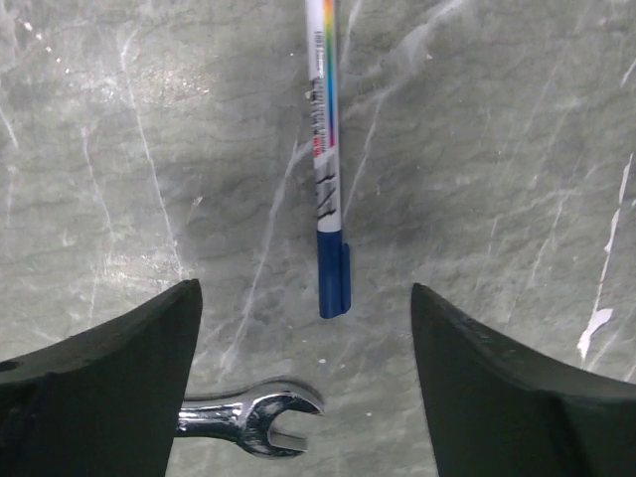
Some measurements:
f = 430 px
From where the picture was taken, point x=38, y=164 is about 16.6 cm away.
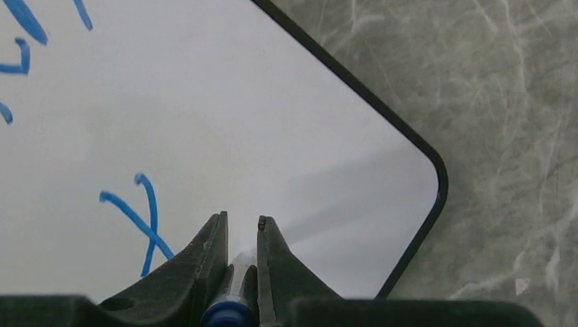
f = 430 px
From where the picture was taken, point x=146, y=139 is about 18.4 cm away.
